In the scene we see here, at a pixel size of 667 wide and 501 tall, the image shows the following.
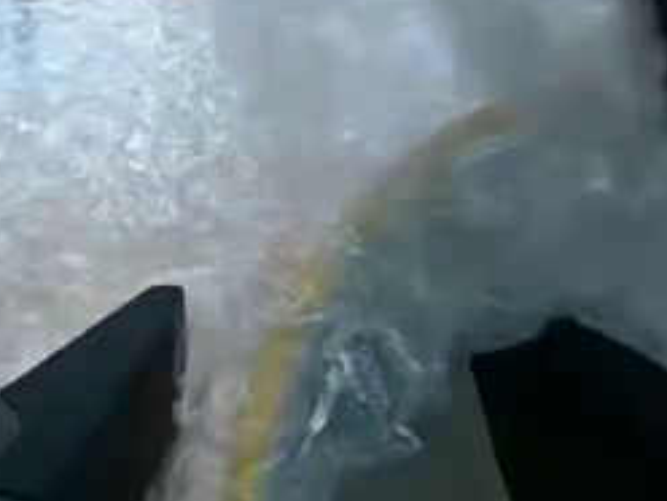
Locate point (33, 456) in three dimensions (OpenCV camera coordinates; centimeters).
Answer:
(-2.2, 1.5, 6.2)

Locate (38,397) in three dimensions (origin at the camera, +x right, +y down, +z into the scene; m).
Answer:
(-0.024, 0.012, 0.071)

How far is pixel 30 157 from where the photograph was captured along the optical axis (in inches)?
7.93

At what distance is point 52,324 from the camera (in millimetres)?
191

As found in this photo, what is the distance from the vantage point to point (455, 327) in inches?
4.13

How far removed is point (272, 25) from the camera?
0.202 meters

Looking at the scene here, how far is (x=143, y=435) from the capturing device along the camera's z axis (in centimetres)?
8.1

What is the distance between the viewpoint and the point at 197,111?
199 mm

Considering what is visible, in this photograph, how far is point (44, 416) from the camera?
0.224ft

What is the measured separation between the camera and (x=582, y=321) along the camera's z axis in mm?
96

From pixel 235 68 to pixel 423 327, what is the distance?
11.4cm

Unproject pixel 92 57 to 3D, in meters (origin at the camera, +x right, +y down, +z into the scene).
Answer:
(-0.059, -0.047, 0.206)

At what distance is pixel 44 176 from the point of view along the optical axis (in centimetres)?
20.0

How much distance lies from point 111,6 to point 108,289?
0.071 metres
